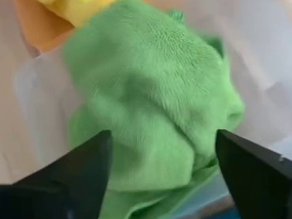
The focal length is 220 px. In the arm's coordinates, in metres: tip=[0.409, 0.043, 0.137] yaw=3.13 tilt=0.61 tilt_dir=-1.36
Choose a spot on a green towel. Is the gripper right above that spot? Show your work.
Green towel: pixel (152, 101)
Spot straight below the gripper: (170, 144)
Offset right in the image ~ -0.010 m
Offset up in the image ~ 0.028 m
Image right, in the arm's axes = (cos(yaw), sin(yaw)) = (cos(3.13), sin(3.13)) = (-1.000, 0.012)
Image up, in the arm's axes = (-sin(yaw), cos(yaw)) = (-0.012, -1.000)
Move = offset right * image right + offset up * image up = -0.010 * (-1.000, 0.012) + 0.028 * (-0.012, -1.000) = (0.010, -0.028) m
Target = tip + move = (0.409, 0.043) + (0.010, -0.028) = (0.419, 0.015) m
Distance to move = sqrt(0.010**2 + (-0.028)**2) = 0.030 m
Lined up (within 0.02 m)? 0.030 >= 0.02, so no
